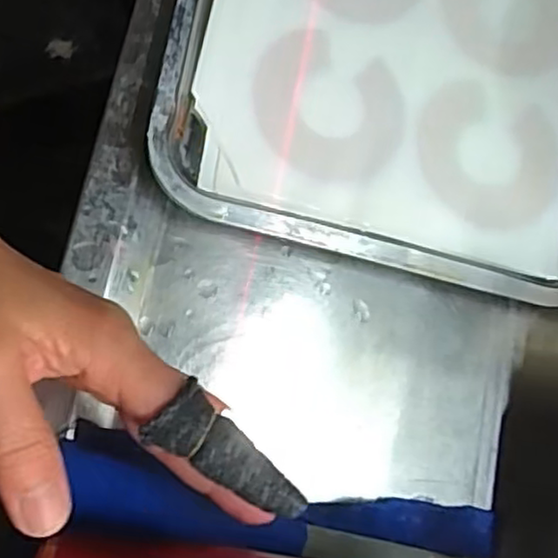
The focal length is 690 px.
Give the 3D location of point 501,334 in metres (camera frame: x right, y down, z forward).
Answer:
(0.115, 0.029, 0.397)

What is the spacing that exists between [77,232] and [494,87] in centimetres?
25.9

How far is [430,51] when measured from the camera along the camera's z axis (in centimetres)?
41.2

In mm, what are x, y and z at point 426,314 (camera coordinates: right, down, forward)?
(74, 18, 383)

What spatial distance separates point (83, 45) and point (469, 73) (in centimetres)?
45.2

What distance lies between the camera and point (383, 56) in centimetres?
40.1

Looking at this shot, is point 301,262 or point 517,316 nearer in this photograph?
point 301,262

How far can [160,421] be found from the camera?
8.88 inches

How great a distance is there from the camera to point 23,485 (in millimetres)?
205

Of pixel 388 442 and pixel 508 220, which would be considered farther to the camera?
pixel 508 220

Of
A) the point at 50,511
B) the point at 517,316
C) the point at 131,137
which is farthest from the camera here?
the point at 517,316

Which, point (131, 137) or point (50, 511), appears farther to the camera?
point (131, 137)

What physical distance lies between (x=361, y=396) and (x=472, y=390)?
64mm

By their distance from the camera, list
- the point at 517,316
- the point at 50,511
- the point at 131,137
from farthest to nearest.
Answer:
the point at 517,316
the point at 131,137
the point at 50,511

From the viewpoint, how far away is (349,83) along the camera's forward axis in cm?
38.9

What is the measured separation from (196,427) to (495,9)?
1.092ft

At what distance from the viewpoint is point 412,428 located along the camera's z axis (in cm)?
37.2

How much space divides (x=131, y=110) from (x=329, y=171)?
10.9 cm

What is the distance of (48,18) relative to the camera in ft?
2.283

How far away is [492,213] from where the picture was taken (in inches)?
15.82

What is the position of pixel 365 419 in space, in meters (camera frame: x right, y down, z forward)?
(0.041, 0.071, 0.365)

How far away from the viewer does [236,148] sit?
0.354m

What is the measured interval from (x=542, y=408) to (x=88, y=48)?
554 millimetres
